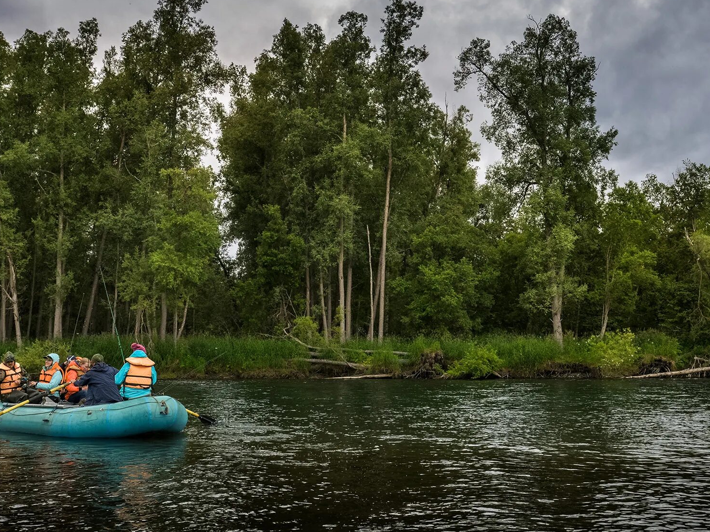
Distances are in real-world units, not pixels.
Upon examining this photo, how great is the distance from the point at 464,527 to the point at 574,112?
43.7 metres

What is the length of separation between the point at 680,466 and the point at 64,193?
43333 millimetres

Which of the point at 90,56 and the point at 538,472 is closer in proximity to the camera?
the point at 538,472

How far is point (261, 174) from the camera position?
60.8 m

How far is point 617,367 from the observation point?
4575 centimetres

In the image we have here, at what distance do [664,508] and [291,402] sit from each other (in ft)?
68.9

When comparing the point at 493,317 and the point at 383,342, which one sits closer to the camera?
the point at 383,342

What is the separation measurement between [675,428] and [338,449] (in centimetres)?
1043

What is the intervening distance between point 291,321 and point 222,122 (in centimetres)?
1599

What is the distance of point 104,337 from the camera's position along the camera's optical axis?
50.2 m

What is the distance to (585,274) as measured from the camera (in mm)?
55933

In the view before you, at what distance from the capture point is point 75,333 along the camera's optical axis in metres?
60.0

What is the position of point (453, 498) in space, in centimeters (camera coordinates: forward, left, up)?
(1433, -174, -406)

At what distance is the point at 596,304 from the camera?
57626 mm

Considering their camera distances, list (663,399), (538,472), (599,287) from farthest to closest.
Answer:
1. (599,287)
2. (663,399)
3. (538,472)

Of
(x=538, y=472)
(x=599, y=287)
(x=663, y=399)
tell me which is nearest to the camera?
(x=538, y=472)

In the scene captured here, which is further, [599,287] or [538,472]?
[599,287]

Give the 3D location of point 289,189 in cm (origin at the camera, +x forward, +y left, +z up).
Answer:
(5718, 483, 569)

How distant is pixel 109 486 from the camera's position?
15.8 metres

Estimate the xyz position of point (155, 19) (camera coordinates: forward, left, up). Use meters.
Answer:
(54.38, 14.34, 17.69)

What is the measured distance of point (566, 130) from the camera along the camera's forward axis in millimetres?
51909

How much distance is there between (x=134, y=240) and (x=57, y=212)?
5.41 metres

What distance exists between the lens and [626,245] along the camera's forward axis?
179 ft
